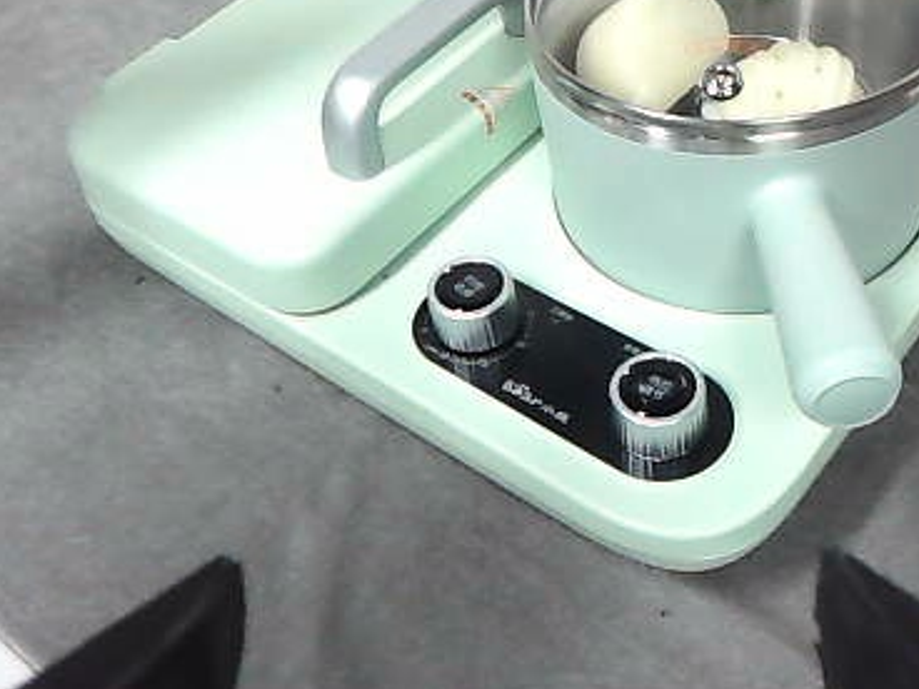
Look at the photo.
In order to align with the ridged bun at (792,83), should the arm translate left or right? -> Right, as far as I can tell.
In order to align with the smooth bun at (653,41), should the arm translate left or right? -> Right, as far as I can tell.
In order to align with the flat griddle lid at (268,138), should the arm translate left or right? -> Left, as far as I can tell.
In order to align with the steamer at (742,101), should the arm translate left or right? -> Right, as far as I can tell.
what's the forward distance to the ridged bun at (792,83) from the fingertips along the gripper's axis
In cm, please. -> Around 28.3 centimetres to go.
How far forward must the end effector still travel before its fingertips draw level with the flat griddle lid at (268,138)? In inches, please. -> The flat griddle lid at (268,138): 14.1 inches.
